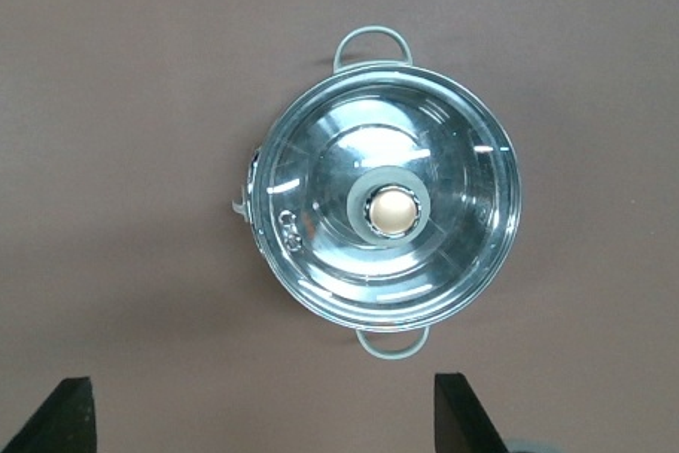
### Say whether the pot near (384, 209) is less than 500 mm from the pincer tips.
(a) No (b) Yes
(b)

